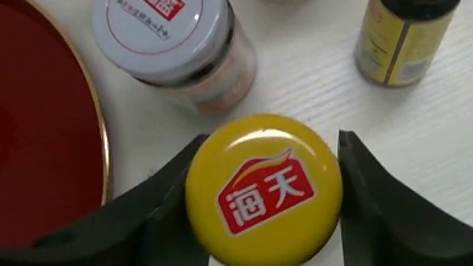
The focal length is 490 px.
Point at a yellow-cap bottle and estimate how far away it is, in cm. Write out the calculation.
Location: (264, 200)
Edges: (187, 194), (341, 194)
Span in pixels = 341 − 187 = 154 px
Real span ≈ 3.3 cm
Distance = focal length × real span / span in pixels = 490 × 3.3 / 154 = 10.5 cm
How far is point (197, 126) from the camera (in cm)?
29.8
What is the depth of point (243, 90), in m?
0.289
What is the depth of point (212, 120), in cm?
29.8
